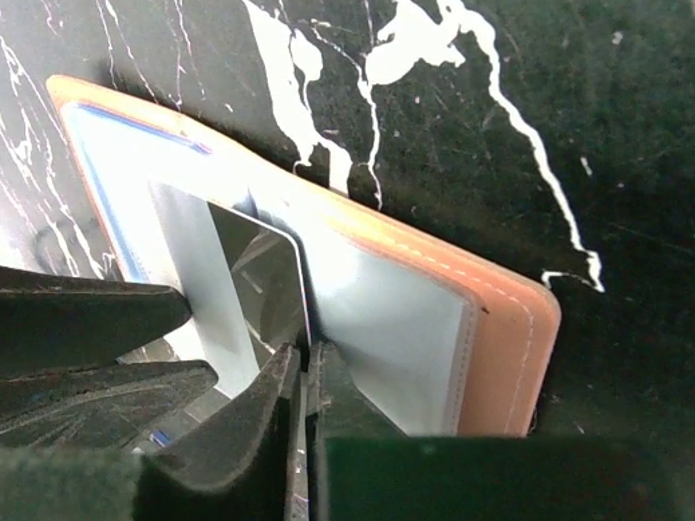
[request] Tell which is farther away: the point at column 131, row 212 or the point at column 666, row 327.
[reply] point at column 131, row 212
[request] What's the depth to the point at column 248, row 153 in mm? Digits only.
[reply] 130
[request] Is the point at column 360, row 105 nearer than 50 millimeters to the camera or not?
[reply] no
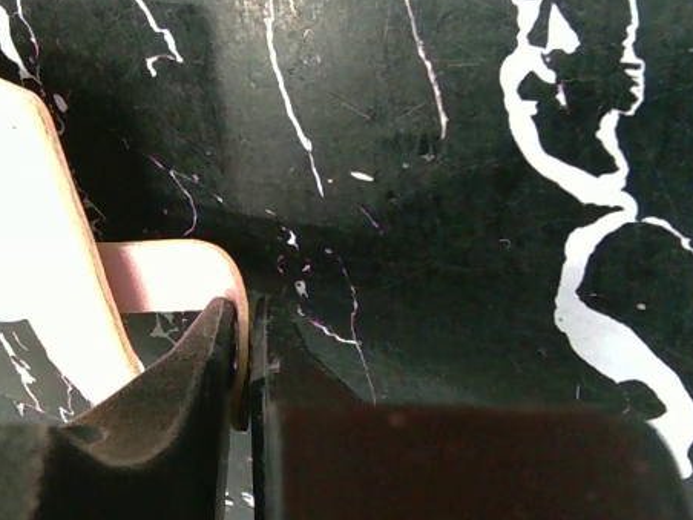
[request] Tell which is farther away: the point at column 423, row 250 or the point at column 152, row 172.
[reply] point at column 152, row 172
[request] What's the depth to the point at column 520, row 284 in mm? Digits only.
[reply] 123
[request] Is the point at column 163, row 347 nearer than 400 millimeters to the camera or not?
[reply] yes
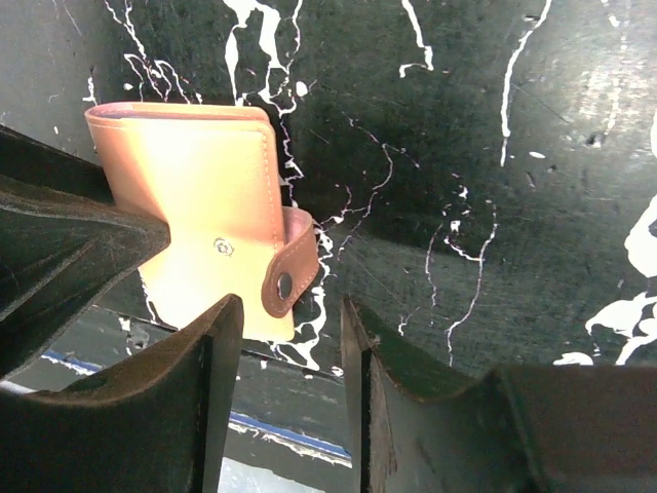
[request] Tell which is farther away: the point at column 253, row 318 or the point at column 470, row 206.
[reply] point at column 253, row 318
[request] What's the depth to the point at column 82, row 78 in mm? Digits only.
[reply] 175
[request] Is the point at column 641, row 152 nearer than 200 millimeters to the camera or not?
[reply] yes
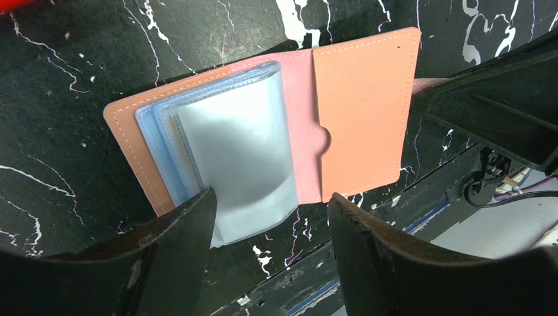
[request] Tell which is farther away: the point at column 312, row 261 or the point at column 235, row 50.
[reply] point at column 312, row 261
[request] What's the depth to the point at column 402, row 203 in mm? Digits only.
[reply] 279
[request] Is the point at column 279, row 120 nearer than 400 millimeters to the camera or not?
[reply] yes
